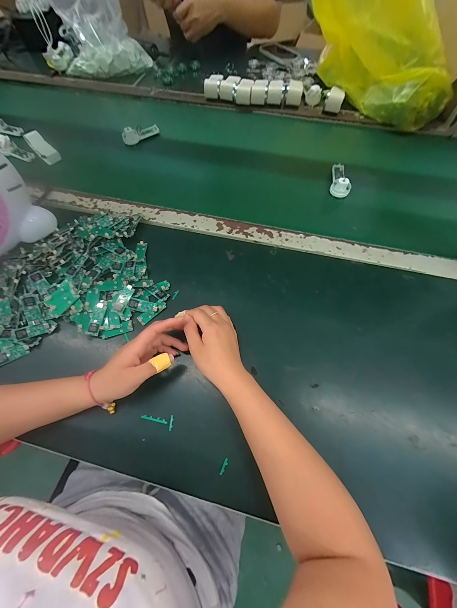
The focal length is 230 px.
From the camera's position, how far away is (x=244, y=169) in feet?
1.947

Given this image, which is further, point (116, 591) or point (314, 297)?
point (314, 297)

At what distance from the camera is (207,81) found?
24.66 inches

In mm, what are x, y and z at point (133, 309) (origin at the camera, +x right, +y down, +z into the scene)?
(-159, 9, 383)

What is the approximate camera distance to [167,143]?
0.590 m

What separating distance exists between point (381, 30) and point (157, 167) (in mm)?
636

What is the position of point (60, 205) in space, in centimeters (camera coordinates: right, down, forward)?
(-36.4, -21.3, 49.8)

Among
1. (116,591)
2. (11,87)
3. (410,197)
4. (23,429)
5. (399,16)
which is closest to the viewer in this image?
(116,591)

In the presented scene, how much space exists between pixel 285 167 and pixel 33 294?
0.558 metres

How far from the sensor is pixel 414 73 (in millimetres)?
530

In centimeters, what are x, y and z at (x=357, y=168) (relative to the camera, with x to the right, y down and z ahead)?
(29.6, -31.2, 52.9)

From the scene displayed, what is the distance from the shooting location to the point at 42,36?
2.546 ft

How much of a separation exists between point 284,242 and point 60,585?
18.67 inches

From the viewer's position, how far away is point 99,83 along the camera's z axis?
722mm

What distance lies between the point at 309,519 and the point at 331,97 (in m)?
0.847

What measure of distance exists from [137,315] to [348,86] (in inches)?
31.51

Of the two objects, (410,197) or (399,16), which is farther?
(399,16)

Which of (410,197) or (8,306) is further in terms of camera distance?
(410,197)

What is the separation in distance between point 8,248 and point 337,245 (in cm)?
62.5

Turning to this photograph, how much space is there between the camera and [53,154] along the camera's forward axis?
0.564 m

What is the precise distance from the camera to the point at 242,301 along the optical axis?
0.406 m

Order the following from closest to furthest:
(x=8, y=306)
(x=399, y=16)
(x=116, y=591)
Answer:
(x=116, y=591), (x=8, y=306), (x=399, y=16)

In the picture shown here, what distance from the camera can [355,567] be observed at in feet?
0.647
